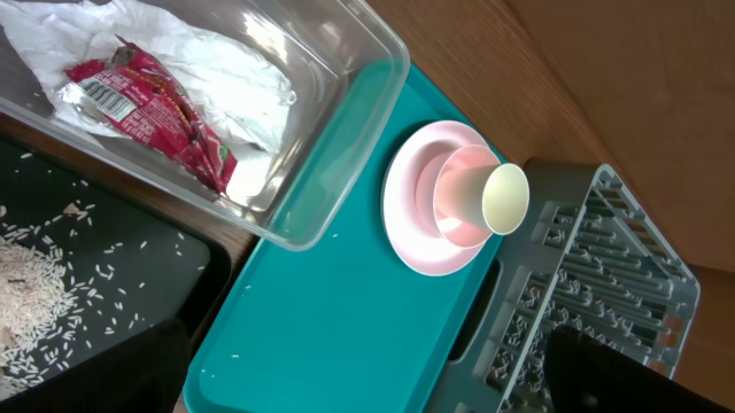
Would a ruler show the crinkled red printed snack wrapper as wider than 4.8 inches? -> Nope.
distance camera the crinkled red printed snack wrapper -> 9.5 inches, roughly.
